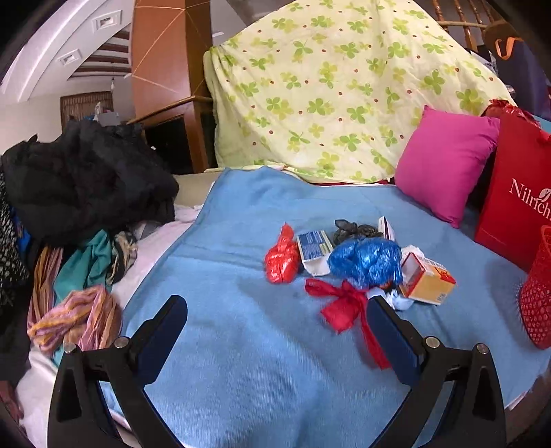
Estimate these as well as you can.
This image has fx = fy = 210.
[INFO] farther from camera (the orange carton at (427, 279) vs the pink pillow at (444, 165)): the pink pillow
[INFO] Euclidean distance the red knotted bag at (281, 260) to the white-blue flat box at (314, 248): 2.4 inches
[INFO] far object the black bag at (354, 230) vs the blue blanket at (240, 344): the black bag
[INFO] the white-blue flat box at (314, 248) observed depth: 14.1 inches
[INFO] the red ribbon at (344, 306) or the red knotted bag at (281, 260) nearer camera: the red ribbon
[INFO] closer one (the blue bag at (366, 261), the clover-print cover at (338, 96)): the blue bag
